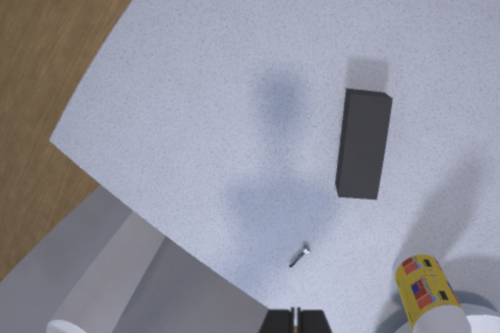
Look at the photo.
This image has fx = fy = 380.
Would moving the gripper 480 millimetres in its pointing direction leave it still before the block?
No.
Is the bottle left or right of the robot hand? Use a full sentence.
To bring the tool in line with the bottle, nudge it right.
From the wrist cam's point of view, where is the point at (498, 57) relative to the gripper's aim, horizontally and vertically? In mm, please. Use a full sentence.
The alignment correction needed for the point at (498, 57) in the tool frame is 193 millimetres right and 75 millimetres up.
